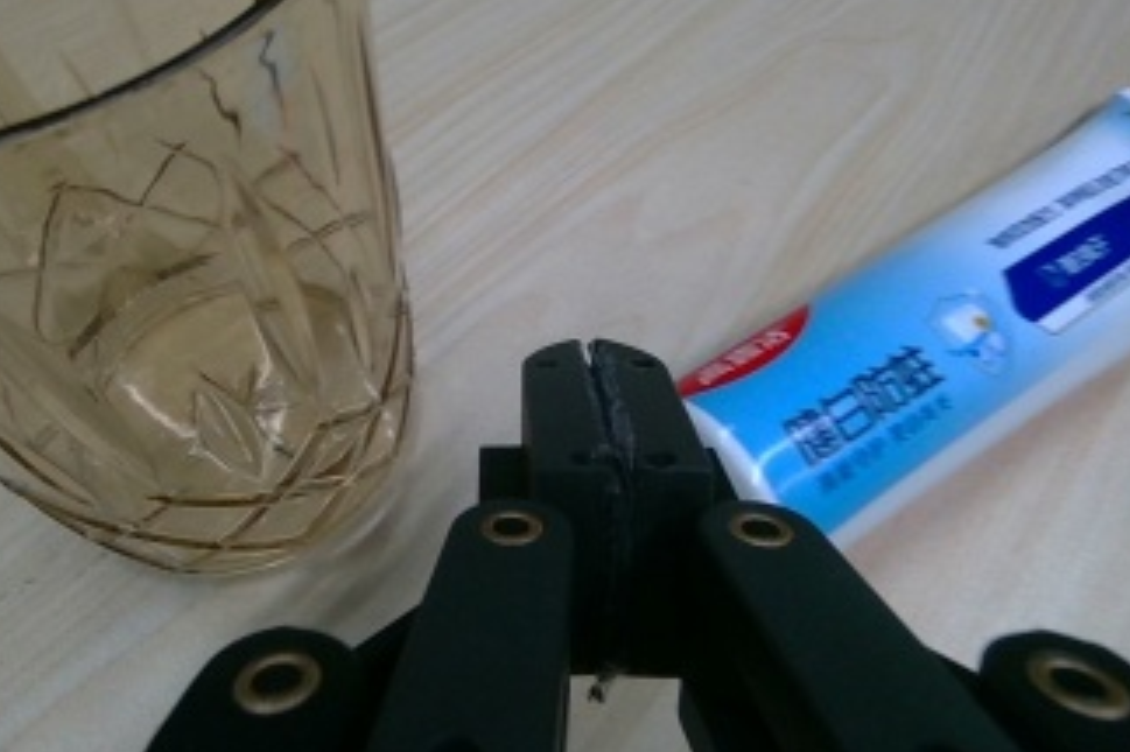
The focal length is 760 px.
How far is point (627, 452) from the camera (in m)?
0.082
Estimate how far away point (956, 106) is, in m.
0.210
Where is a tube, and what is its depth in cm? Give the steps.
Position in the image: (984, 302)
Endpoints: (930, 226), (1049, 404)
Size in the image = √((1049 - 930)² + (404 - 226)²) = 214 px
Physical size ≈ 4.4 cm
Distance from the camera = focal length · physical size / size in the image = 760 · 4.4 / 214 = 15.6 cm
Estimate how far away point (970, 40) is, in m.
0.227
